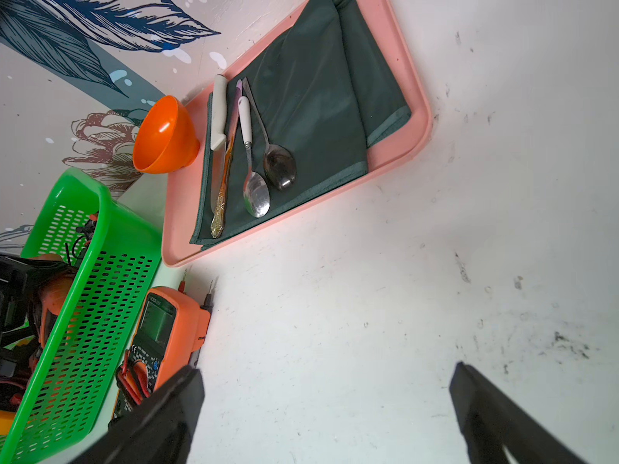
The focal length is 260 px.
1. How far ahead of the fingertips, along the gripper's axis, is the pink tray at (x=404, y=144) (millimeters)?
About 177 millimeters.
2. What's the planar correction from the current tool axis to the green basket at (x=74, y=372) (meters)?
You'd move 0.320 meters to the left and 0.211 meters down.
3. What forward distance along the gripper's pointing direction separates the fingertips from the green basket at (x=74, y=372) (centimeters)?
15.4 centimeters in the pointing direction.
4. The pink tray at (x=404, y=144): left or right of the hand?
Going by the photo, right.
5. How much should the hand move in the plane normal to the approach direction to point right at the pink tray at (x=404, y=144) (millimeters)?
The alignment correction needed for the pink tray at (x=404, y=144) in gripper coordinates is 69 millimeters to the right and 48 millimeters up.
